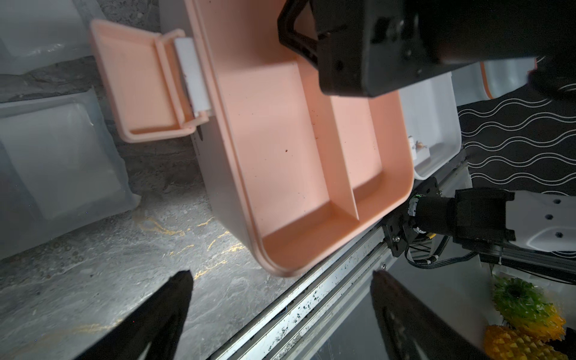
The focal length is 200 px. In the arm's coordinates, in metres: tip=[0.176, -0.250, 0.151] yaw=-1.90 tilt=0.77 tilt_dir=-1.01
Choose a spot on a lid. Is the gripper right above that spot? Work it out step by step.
Lid: pixel (136, 55)
Going straight down, the gripper lands at: (266, 271)
Offset right in the picture ≈ -0.064 m
Offset up in the picture ≈ 0.101 m
Picture right, in the arm's axes = (cos(yaw), sin(yaw)) = (cos(-1.90), sin(-1.90)) = (-0.323, -0.946)
Picture up, in the arm's axes = (-sin(yaw), cos(yaw)) = (0.946, -0.323)
Move = offset right × picture right + offset up × picture up = -0.064 × (-0.323, -0.946) + 0.101 × (0.946, -0.323) = (0.116, 0.028) m
New position = tip + move = (0.176, -0.250) + (0.116, 0.028) = (0.292, -0.222) m
Distance to move = √(0.116² + 0.028²) = 0.119 m
Lined up (within 0.02 m)? 0.119 ≥ 0.02, so no
